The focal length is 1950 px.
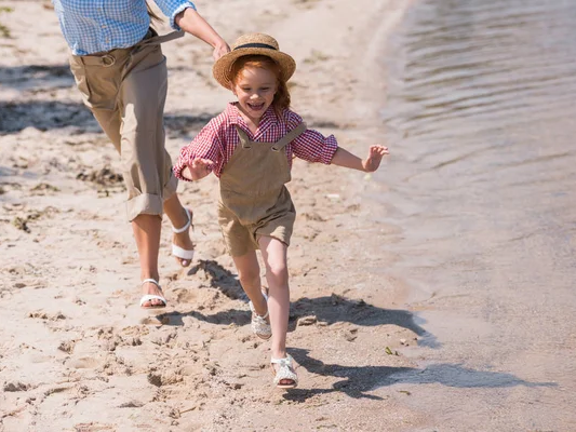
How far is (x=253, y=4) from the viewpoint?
106 feet

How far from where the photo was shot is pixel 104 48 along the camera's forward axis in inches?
384

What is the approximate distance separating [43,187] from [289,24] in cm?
1570

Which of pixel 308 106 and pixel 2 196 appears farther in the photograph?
pixel 308 106

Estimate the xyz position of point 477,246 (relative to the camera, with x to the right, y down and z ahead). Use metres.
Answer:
(1.15, 0.19, 11.83)

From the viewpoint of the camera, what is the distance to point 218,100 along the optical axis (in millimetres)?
19923

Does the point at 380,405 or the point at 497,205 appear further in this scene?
the point at 497,205

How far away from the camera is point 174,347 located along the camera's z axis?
938 centimetres

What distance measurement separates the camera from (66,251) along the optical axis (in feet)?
38.6

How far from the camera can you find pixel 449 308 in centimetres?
1021

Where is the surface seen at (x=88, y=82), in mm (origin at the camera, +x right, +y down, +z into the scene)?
(-1026, -685, 10025)

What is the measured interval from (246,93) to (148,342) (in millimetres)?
1622

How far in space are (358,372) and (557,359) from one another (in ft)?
2.96

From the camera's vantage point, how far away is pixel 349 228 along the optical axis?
12.8 metres

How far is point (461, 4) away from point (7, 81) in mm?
13459

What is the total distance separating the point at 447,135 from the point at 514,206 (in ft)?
12.3

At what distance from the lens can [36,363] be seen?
347 inches

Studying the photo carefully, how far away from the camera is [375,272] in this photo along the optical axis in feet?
37.0

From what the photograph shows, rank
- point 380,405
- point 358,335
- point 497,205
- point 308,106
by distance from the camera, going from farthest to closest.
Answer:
1. point 308,106
2. point 497,205
3. point 358,335
4. point 380,405

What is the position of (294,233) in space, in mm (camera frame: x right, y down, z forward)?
(42, 115, 12586)

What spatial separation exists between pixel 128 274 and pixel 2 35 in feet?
44.8

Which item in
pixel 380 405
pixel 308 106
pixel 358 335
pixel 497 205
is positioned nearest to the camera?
pixel 380 405
